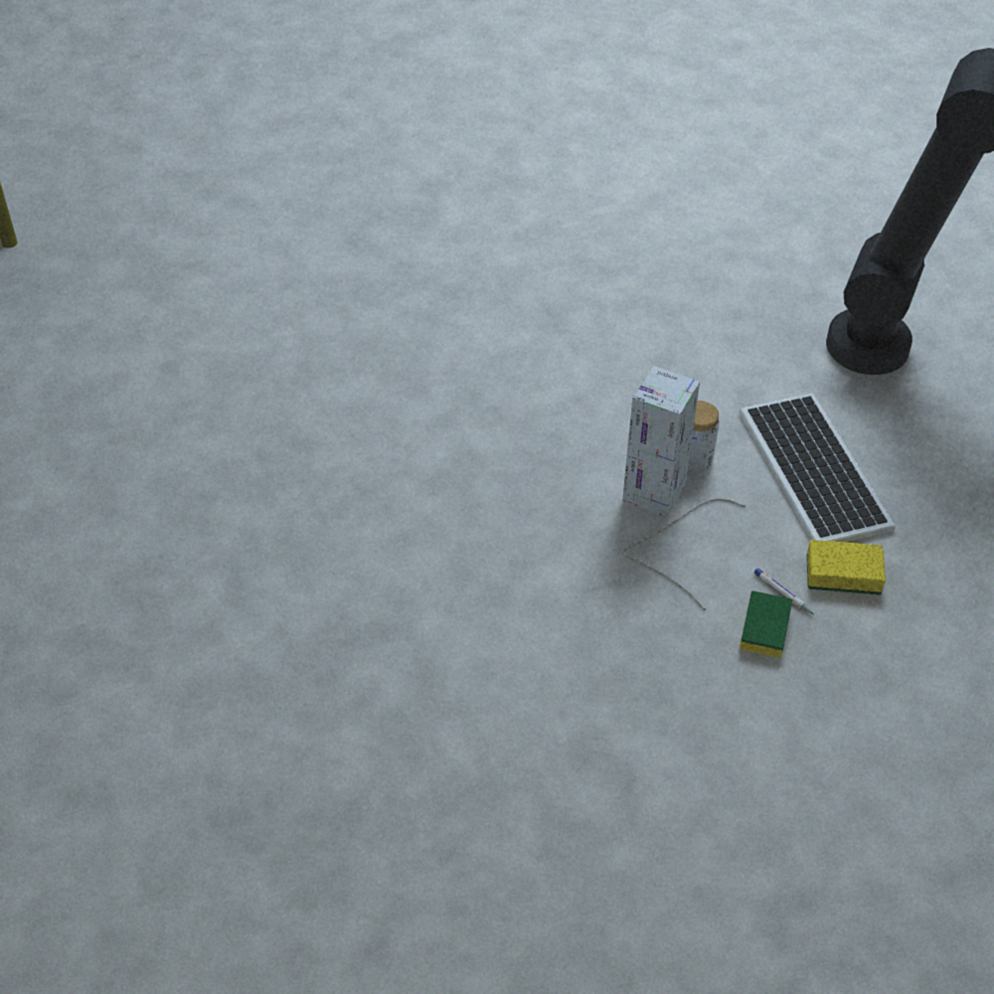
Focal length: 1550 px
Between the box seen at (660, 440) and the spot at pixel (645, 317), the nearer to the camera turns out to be the box seen at (660, 440).
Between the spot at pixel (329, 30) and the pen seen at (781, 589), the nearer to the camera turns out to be the pen seen at (781, 589).
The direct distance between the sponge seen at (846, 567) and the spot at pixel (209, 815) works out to 97 cm.
